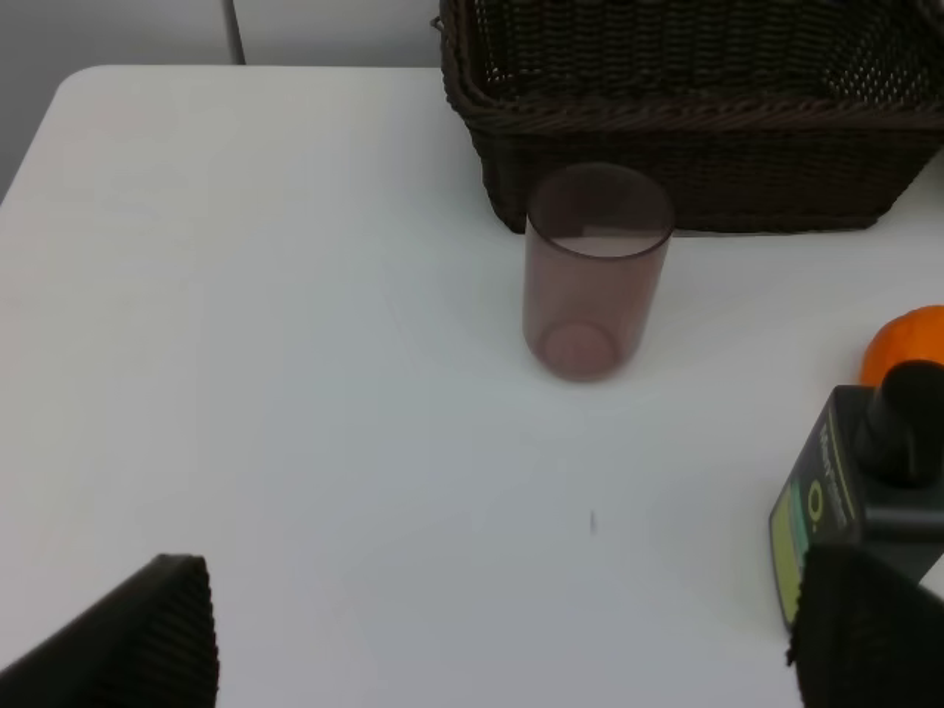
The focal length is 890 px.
To swap the mauve cup and the pump bottle seen at (x=863, y=500), which way should someone at the camera slide the pump bottle seen at (x=863, y=500), left or right? -> left
When passing the pump bottle seen at (x=863, y=500) over to the mauve cup, does the object travel leftward in the photo? -> yes
For the longest reach from an image edge to the dark basket seen at (x=695, y=105), should the arm enter from the left or right edge? -> left
